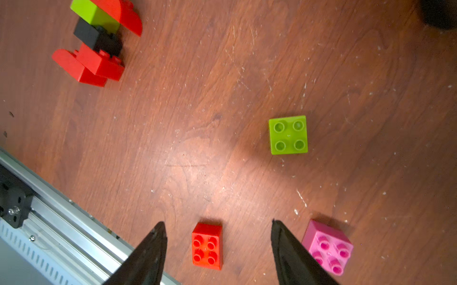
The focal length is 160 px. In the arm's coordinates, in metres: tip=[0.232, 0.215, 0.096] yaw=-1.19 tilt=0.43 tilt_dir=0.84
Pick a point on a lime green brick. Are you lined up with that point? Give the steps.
Lime green brick: pixel (287, 135)
Where the gripper would land: (237, 181)
Offset right in the picture ≈ 0.048 m
Offset up in the picture ≈ 0.051 m
Picture right, in the arm's axes = (cos(yaw), sin(yaw)) = (cos(-1.19), sin(-1.19)) = (0.372, -0.928)
Picture up, in the arm's axes = (-sin(yaw), cos(yaw)) = (0.928, 0.372)
Move = offset right · picture right + offset up · picture up = 0.048 · (0.372, -0.928) + 0.051 · (0.928, 0.372) = (0.065, -0.026) m
Goal = tip + move = (0.232, 0.215) + (0.065, -0.026) = (0.297, 0.189) m
Distance to move = √(0.065² + (-0.026)²) = 0.070 m
Lined up (within 0.02 m)? 0.070 ≥ 0.02, so no
